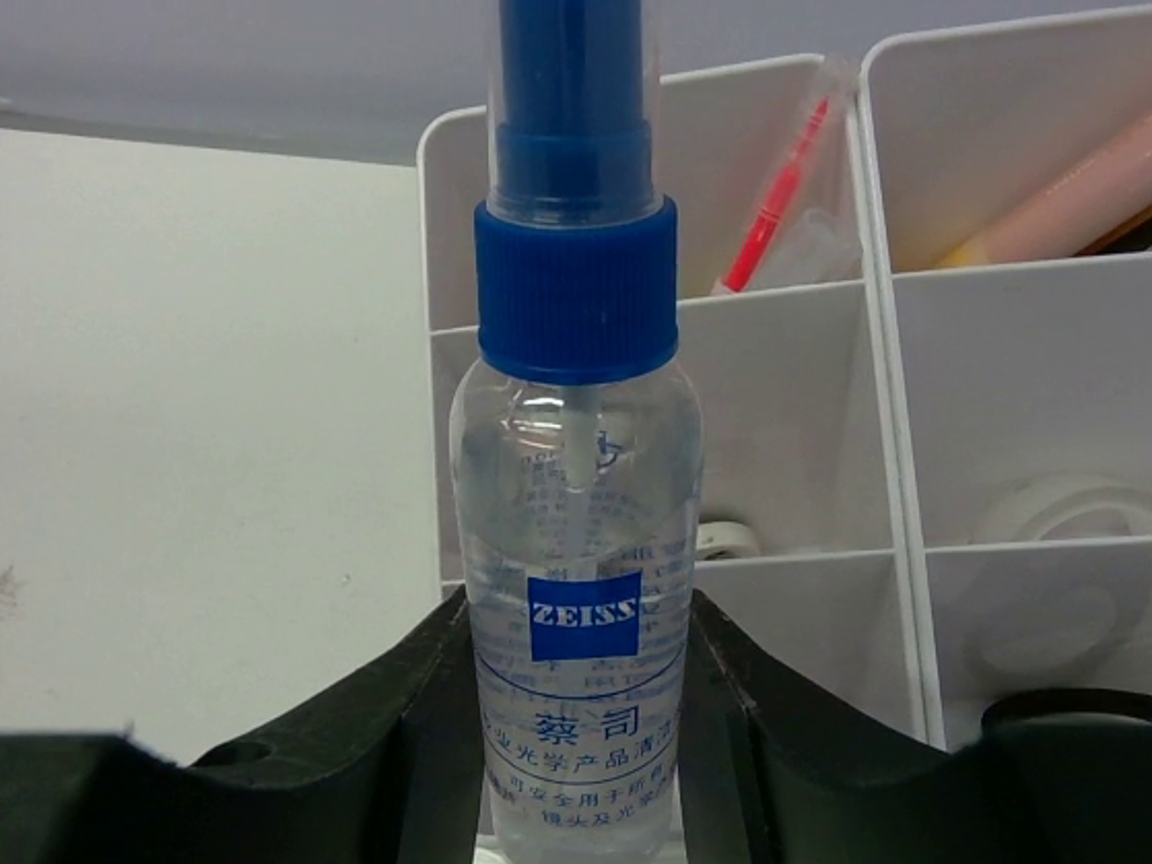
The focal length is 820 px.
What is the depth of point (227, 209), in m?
0.418
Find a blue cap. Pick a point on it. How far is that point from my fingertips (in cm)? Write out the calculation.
Where the fingertips would meet: pixel (578, 605), depth ≈ 14.9 cm
Blue cap: pixel (573, 227), depth ≈ 8.4 cm
Ahead = object depth − fingertip depth = 8.4 − 14.9 = -6.5 cm
Right of the fingertips ≈ -0.1 cm
Down from the fingertips ≈ -4.8 cm
Distance = √(ahead² + right² + down²) = √((-6.5)² + (-0.1)² + (-4.8)²) = 8.1 cm
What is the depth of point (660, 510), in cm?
10.0
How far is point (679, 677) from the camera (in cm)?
11.9
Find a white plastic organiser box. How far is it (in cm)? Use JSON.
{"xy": [885, 403], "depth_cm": 16.0}
